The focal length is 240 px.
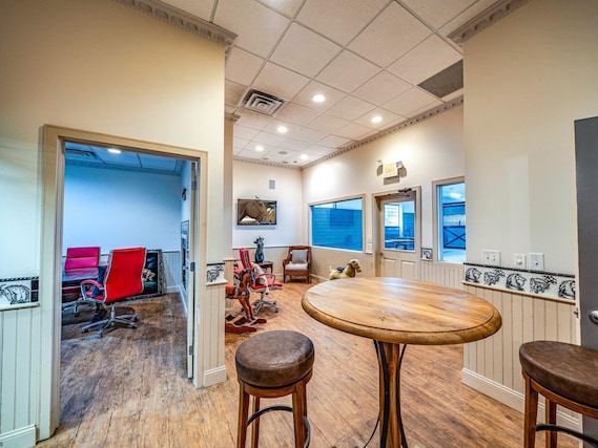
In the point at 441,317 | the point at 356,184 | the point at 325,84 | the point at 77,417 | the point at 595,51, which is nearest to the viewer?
the point at 441,317

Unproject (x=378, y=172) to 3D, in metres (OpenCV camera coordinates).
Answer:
(1.49, -0.95, 4.35)

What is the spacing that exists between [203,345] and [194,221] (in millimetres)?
1068

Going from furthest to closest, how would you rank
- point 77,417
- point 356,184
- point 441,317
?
1. point 356,184
2. point 77,417
3. point 441,317

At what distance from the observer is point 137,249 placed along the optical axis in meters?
3.38

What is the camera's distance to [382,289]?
4.76ft

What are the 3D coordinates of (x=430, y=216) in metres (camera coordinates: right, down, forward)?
(1.96, -0.11, 3.46)

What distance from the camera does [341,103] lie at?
3237 mm

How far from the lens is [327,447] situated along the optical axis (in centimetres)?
144

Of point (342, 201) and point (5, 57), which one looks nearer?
point (5, 57)

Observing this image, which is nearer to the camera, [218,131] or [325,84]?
[218,131]

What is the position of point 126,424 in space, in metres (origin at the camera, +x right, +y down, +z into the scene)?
(-1.17, 1.37, 1.69)

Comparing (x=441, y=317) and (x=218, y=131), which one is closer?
(x=441, y=317)

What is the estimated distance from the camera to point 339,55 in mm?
2334

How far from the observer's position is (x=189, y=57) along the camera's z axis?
207 centimetres

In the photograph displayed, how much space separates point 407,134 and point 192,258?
3597 millimetres

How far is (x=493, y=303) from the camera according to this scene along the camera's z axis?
1.83 metres

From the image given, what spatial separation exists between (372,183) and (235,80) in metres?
2.86

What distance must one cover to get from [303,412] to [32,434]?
5.74 ft

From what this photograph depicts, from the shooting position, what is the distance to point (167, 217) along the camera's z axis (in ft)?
18.1

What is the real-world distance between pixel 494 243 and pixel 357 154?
3376 millimetres

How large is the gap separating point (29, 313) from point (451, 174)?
427 cm

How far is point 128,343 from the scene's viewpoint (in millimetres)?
2947
